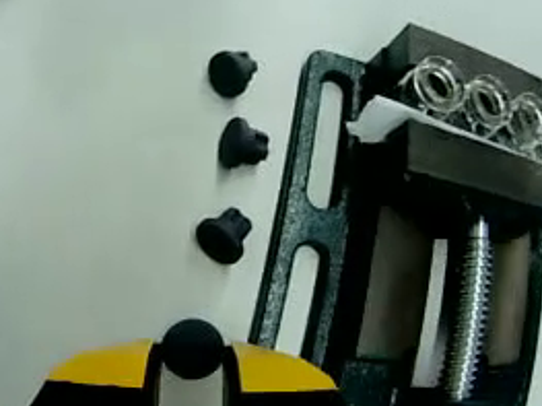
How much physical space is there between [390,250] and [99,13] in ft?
0.501

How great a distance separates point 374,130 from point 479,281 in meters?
0.064

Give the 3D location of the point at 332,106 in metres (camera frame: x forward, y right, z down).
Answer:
(0.179, 0.027, -0.040)

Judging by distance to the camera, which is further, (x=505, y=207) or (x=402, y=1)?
(x=402, y=1)

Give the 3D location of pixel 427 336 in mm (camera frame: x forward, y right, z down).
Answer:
(140, 55, 47)

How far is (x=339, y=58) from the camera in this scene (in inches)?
7.21

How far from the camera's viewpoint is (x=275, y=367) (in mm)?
101

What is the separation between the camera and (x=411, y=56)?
14.6cm

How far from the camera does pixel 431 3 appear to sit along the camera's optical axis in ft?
0.699

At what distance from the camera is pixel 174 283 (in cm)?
15.0

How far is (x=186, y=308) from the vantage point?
0.149m

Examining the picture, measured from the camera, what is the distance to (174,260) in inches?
5.99

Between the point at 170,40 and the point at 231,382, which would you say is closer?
the point at 231,382

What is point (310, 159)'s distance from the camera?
170 millimetres

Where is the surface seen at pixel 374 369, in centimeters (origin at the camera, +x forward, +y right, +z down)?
(13.5, 3.5, 5.5)

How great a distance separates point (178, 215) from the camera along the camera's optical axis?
6.14 inches

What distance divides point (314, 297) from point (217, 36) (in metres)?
0.114

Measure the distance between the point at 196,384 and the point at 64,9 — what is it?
0.165 metres

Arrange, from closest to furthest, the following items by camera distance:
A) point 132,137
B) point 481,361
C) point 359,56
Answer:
point 481,361 < point 132,137 < point 359,56

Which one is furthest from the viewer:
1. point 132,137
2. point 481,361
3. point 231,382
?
point 132,137

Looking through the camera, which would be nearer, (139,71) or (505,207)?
(505,207)

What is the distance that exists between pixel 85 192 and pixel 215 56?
7.4 cm

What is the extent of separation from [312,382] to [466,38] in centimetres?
20.0
